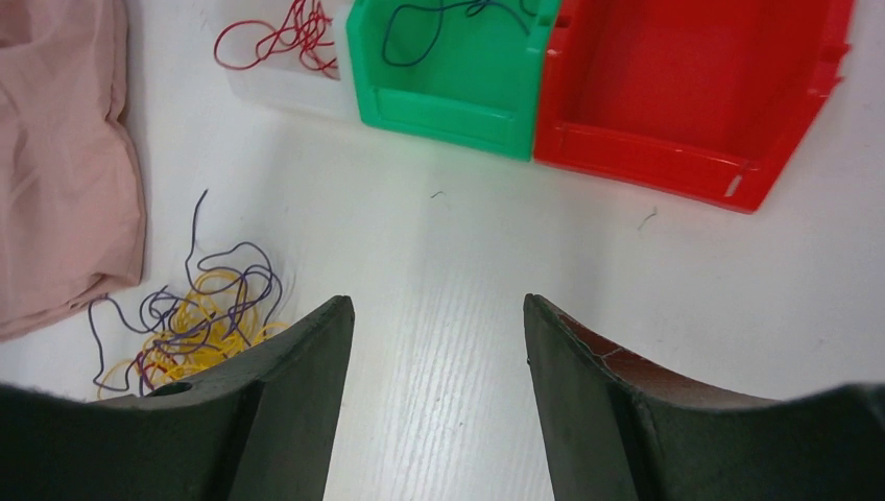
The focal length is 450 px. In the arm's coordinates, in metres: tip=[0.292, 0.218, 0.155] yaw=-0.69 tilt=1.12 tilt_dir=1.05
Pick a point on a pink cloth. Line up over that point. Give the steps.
Pink cloth: pixel (72, 204)
Where the gripper would land: (511, 323)
Gap right in the picture ~ -0.406 m
Gap up in the picture ~ 0.113 m
Picture right, in the arm's axes = (cos(yaw), sin(yaw)) = (cos(-0.69), sin(-0.69)) = (0.771, -0.637)
Picture up, in the arm's axes = (-sin(yaw), cos(yaw)) = (0.637, 0.771)
Move = gap right * picture right + gap up * picture up = -0.406 * (0.771, -0.637) + 0.113 * (0.637, 0.771) = (-0.241, 0.346) m
New position = tip + move = (0.292, 0.218) + (-0.241, 0.346) = (0.051, 0.564) m
Distance to move = sqrt((-0.241)**2 + 0.346**2) = 0.422 m
Lined up before moving (within 0.02 m)? 0.422 >= 0.02, so no
